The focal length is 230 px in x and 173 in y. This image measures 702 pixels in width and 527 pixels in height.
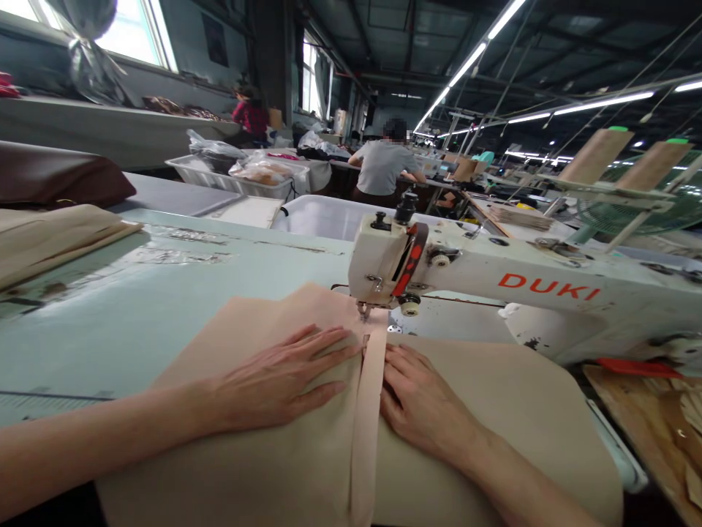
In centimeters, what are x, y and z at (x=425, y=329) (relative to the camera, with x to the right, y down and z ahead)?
(12.1, 14.1, 35.1)

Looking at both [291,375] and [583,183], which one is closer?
[291,375]

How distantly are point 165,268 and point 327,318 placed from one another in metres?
0.299

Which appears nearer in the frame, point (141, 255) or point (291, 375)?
point (291, 375)

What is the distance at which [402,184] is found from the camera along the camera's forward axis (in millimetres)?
2252

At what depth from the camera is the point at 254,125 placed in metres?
3.442

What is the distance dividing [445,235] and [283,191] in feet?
4.572

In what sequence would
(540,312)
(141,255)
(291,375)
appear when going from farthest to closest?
1. (141,255)
2. (540,312)
3. (291,375)

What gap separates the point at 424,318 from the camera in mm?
377

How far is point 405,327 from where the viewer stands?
35.2 cm

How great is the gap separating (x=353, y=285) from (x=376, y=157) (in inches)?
63.71

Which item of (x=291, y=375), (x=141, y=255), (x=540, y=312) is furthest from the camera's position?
(x=141, y=255)

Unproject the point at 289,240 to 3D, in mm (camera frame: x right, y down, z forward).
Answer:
(-143, -73, 571)

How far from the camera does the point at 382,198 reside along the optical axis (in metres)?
1.763

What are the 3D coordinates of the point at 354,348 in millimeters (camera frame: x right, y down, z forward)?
(6, 147, 298)

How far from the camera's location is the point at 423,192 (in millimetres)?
2077

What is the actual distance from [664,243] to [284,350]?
113.35 inches

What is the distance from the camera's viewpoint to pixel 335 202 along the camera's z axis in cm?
122.7

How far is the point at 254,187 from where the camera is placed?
1.402 meters

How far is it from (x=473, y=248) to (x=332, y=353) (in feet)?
0.747

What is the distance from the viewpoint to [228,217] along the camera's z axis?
72.7cm

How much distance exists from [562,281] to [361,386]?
0.856 ft
